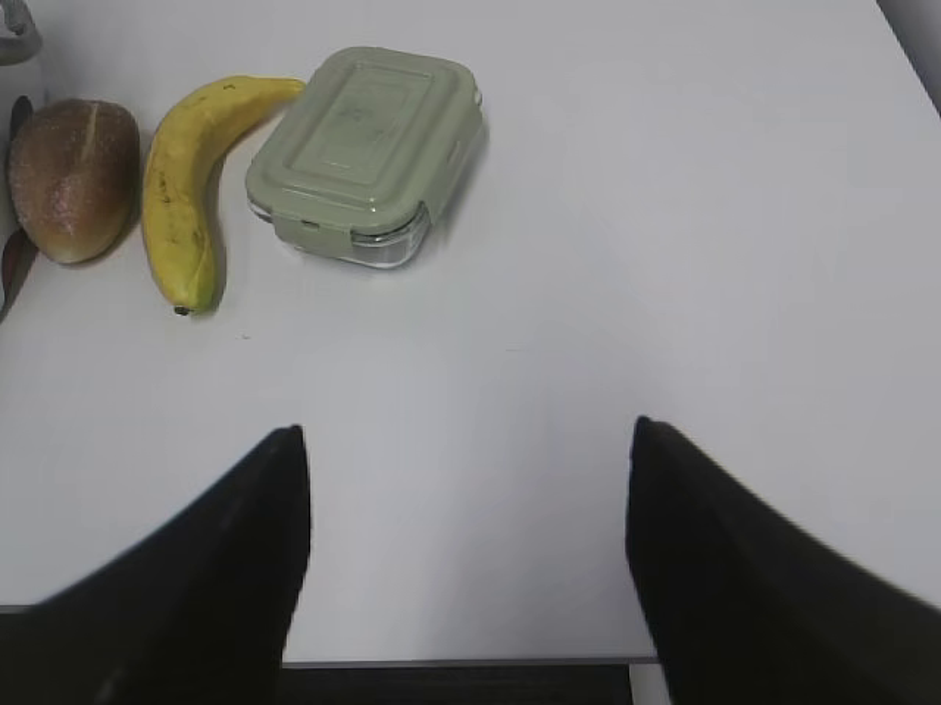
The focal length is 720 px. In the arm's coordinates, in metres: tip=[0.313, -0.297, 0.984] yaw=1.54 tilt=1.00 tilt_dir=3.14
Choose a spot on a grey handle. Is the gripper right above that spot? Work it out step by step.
Grey handle: at (21, 47)
Spot straight below the gripper: (476, 668)
Gap right in the image ≈ -0.261 m
Gap up in the image ≈ 0.328 m
Image right, in the arm's axes = (cos(yaw), sin(yaw)) = (cos(1.54), sin(1.54)) = (0.031, 1.000)
Image up, in the arm's axes = (-sin(yaw), cos(yaw)) = (-1.000, 0.031)
Move = gap right · image right + gap up · image up = -0.261 · (0.031, 1.000) + 0.328 · (-1.000, 0.031) = (-0.336, -0.251) m
New position = tip + move = (0.313, -0.297) + (-0.336, -0.251) = (-0.023, -0.548) m
Distance to move = √((-0.336)² + (-0.251)²) = 0.419 m
Lined up (within 0.02 m)? 0.419 ≥ 0.02, so no
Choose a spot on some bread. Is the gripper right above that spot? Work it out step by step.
Bread: at (77, 150)
Spot straight below the gripper: (476, 668)
Gap right in the image ≈ -0.223 m
Gap up in the image ≈ 0.268 m
Image right, in the arm's axes = (cos(yaw), sin(yaw)) = (cos(1.54), sin(1.54)) = (0.031, 1.000)
Image up, in the arm's axes = (-sin(yaw), cos(yaw)) = (-1.000, 0.031)
Move = gap right · image right + gap up · image up = -0.223 · (0.031, 1.000) + 0.268 · (-1.000, 0.031) = (-0.275, -0.215) m
New position = tip + move = (0.313, -0.297) + (-0.275, -0.215) = (0.038, -0.512) m
Distance to move = √((-0.275)² + (-0.215)²) = 0.349 m
Lined up (within 0.02 m)? 0.349 ≥ 0.02, so no
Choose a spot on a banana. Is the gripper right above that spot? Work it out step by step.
Banana: at (221, 110)
Spot straight below the gripper: (476, 668)
Gap right in the image ≈ -0.159 m
Gap up in the image ≈ 0.330 m
Image right, in the arm's axes = (cos(yaw), sin(yaw)) = (cos(1.54), sin(1.54)) = (0.031, 1.000)
Image up, in the arm's axes = (-sin(yaw), cos(yaw)) = (-1.000, 0.031)
Move = gap right · image right + gap up · image up = -0.159 · (0.031, 1.000) + 0.330 · (-1.000, 0.031) = (-0.335, -0.149) m
New position = tip + move = (0.313, -0.297) + (-0.335, -0.149) = (-0.022, -0.446) m
Distance to move = √((-0.335)² + (-0.149)²) = 0.367 m
Lined up (within 0.02 m)? 0.367 ≥ 0.02, so no
